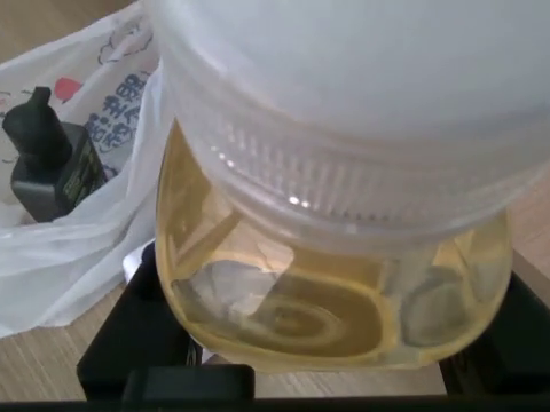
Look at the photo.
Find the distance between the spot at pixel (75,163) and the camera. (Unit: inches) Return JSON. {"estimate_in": 11.3}
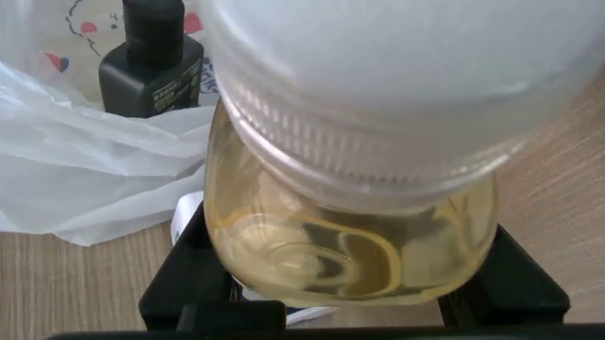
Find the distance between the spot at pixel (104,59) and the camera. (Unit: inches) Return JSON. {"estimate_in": 7.8}
